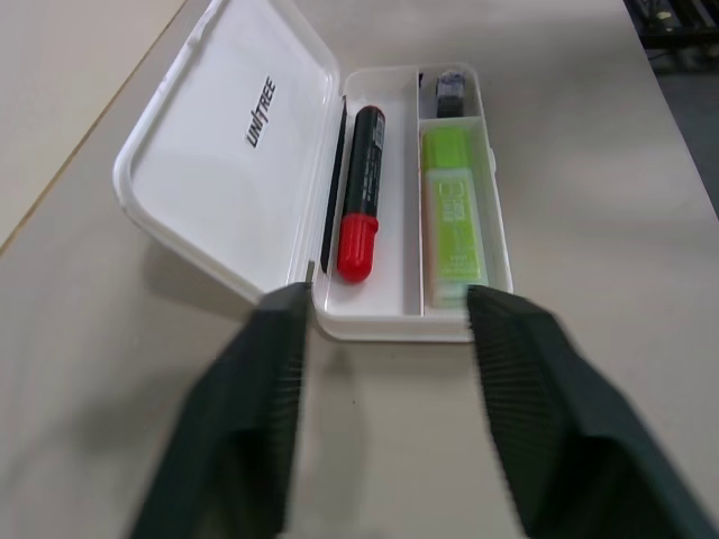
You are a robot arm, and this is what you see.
width across the marker:
1.6 cm
depth at the marker:
21.5 cm
